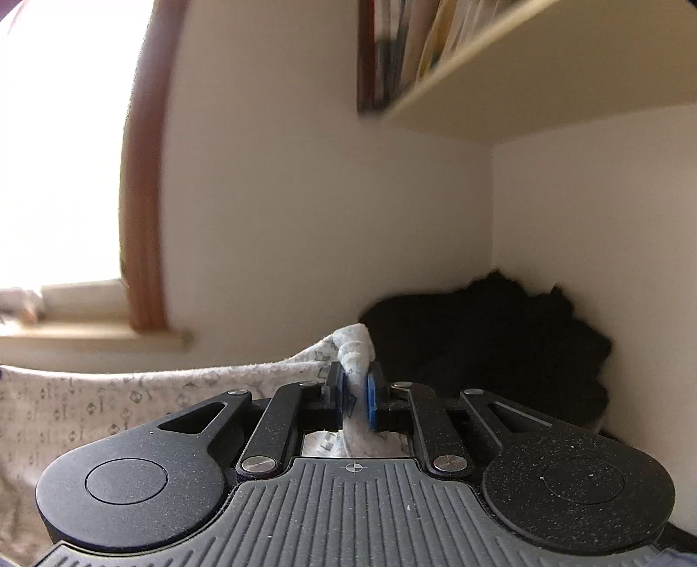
**How much distance separates the camera from the surface at (x=578, y=54)? Use m. Leave out the unit.**
0.212

**Compare the depth of the surface at (x=398, y=143) and the surface at (x=381, y=35). Which is farther?**
surface at (x=398, y=143)

**How far off is the surface at (x=229, y=155) from whoever took this picture? Use m. Leave out the unit.**
0.420

**Depth to the surface at (x=291, y=138), please. Use m. Leave out the unit.**
0.436

**If I'm looking through this camera, how far away is the surface at (x=471, y=134)? Use m. Leave out the unit.**
0.477

**How much distance separates the camera from the surface at (x=241, y=408)? Use m. Leave out the unit.**
0.079

